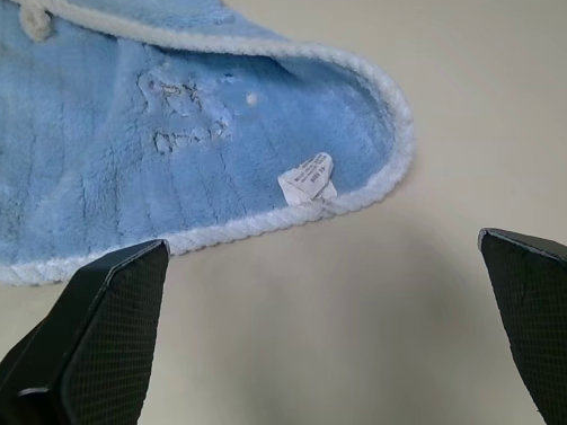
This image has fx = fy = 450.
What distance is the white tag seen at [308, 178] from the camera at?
8 in.
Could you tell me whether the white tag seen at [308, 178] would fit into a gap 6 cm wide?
Yes.
